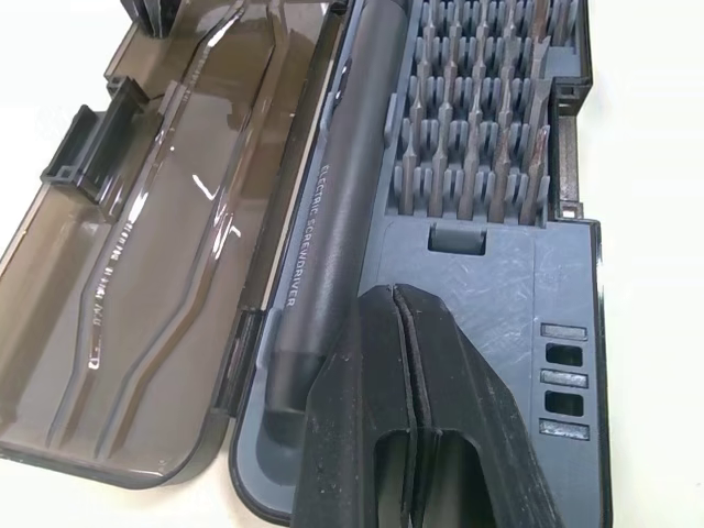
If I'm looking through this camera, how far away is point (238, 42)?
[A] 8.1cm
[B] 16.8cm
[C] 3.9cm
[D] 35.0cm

B

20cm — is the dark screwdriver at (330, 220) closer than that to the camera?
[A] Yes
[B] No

A

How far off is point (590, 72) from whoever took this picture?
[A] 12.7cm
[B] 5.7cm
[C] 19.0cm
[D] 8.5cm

A

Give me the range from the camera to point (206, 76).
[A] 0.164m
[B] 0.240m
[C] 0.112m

A

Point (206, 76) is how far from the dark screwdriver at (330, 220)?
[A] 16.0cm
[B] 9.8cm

B

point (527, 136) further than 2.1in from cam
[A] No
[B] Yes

B

